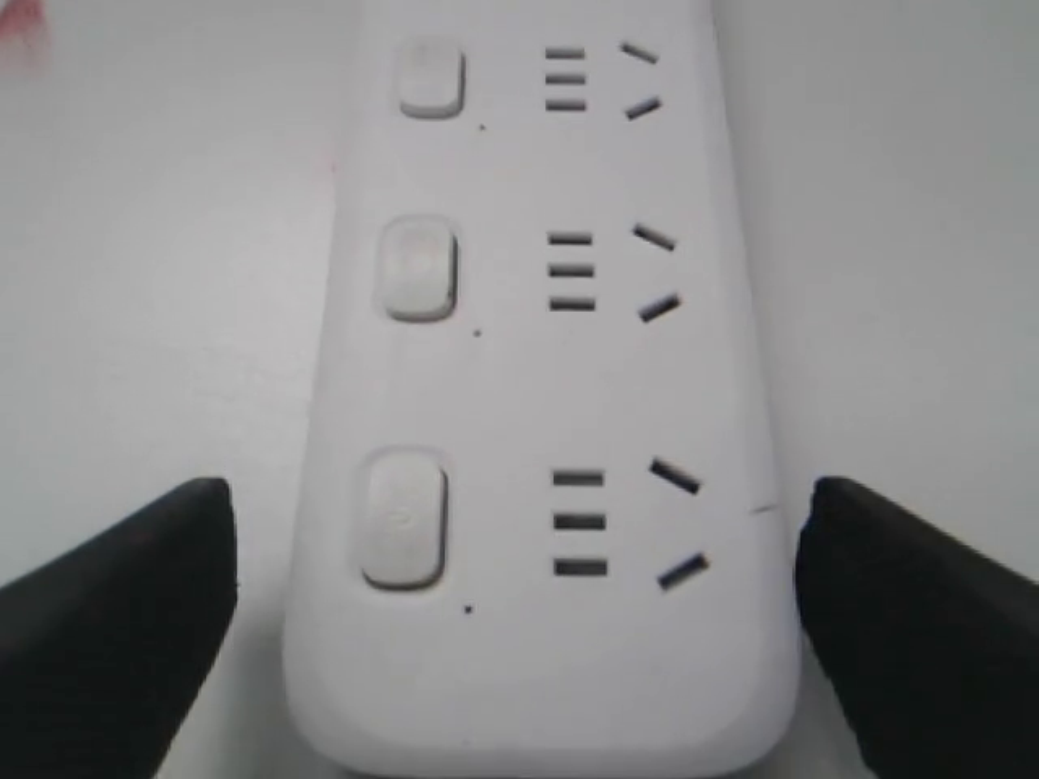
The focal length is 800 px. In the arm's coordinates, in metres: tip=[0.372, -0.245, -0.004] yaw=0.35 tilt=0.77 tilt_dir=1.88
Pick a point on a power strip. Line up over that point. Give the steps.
Power strip: pixel (543, 567)
Where the gripper would land: (527, 566)
Error right in the picture: about 0.002 m
Error up in the picture: about -0.002 m
Picture right, in the arm's axes = (cos(yaw), sin(yaw)) = (cos(0.35), sin(0.35)) = (0.939, 0.343)
Picture up, in the arm's axes = (-sin(yaw), cos(yaw)) = (-0.343, 0.939)
Move = error right * picture right + error up * picture up = 0.002 * (0.939, 0.343) + (-0.002) * (-0.343, 0.939) = (0.003, -0.001) m
Goal = tip + move = (0.372, -0.245) + (0.003, -0.001) = (0.375, -0.246) m
Distance to move = sqrt(0.003^2 + (-0.001)^2) = 0.003 m
Lined up before moving (within 0.02 m)? 0.003 < 0.02, so yes
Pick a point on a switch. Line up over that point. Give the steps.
Switch: pixel (406, 507)
Where the gripper would land: (527, 566)
Error right in the picture: about -0.018 m
Error up in the picture: about 0.007 m
Picture right, in the arm's axes = (cos(yaw), sin(yaw)) = (cos(0.35), sin(0.35)) = (0.939, 0.343)
Picture up, in the arm's axes = (-sin(yaw), cos(yaw)) = (-0.343, 0.939)
Move = error right * picture right + error up * picture up = -0.018 * (0.939, 0.343) + 0.007 * (-0.343, 0.939) = (-0.019, 0.000) m
Goal = tip + move = (0.372, -0.245) + (-0.019, 0.000) = (0.353, -0.245) m
Distance to move = sqrt((-0.019)^2 + 0.000^2) = 0.019 m
Lined up before moving (within 0.02 m)? 0.019 < 0.02, so yes
